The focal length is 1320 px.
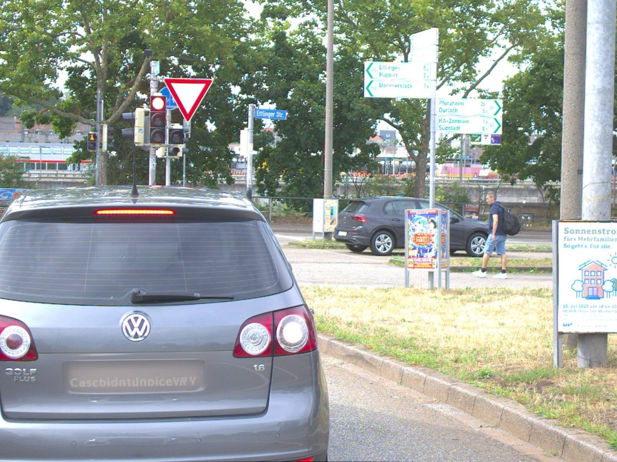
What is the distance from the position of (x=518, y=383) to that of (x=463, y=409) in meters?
0.43

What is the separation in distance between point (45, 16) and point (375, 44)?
549 inches

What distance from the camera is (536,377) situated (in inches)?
384

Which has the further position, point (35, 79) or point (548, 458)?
point (35, 79)

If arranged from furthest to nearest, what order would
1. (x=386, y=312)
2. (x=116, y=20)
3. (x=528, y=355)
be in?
(x=116, y=20), (x=386, y=312), (x=528, y=355)

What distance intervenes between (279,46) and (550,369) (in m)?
37.2

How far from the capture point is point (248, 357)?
5434mm

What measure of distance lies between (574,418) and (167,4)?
117 ft

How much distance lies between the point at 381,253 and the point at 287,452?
27681mm

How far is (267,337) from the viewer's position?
18.0 feet

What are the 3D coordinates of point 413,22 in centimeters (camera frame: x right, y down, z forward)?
(353, -699, 4446)

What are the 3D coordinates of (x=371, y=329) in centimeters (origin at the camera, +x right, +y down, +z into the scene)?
(64, 99, 1344)

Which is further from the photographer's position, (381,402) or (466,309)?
(466,309)

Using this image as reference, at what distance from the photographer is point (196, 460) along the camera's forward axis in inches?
209

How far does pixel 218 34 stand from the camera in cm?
4196

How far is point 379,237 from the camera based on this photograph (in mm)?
32302

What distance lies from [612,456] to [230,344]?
8.95 feet

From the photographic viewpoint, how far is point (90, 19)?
1886 inches

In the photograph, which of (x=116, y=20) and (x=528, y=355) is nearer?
(x=528, y=355)

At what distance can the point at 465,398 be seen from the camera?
936cm

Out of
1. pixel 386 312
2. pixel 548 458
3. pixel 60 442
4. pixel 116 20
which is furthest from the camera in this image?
pixel 116 20

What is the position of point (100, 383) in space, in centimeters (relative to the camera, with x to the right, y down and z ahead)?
(-85, 62, 538)

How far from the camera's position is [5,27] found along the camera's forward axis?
4221cm
